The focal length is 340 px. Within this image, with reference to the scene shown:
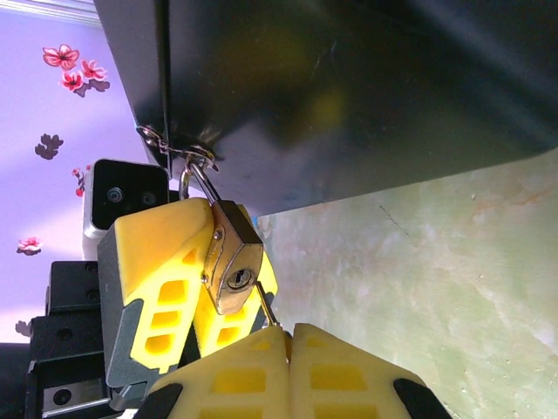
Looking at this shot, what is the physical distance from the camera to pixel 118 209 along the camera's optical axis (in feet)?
0.600

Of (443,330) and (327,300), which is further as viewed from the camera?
(327,300)

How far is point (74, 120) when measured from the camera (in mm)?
729

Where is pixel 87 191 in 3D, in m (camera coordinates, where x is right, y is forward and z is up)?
(-0.105, 0.182, 0.010)

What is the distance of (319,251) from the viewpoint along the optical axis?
12.44 inches

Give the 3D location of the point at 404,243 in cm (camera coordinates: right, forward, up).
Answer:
(7.3, 19.9, -2.0)

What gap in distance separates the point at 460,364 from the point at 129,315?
14.6 cm

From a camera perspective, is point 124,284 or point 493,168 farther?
point 493,168

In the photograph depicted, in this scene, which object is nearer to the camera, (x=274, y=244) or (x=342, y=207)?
(x=342, y=207)

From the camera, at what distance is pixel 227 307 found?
0.374 feet

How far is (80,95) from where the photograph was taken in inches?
28.98

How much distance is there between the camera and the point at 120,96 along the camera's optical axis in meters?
0.761

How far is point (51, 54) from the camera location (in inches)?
28.52

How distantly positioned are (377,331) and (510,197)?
4.86 inches

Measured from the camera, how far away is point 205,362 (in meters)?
0.071

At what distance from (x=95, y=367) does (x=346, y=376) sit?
0.393ft

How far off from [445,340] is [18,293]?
2.605 ft
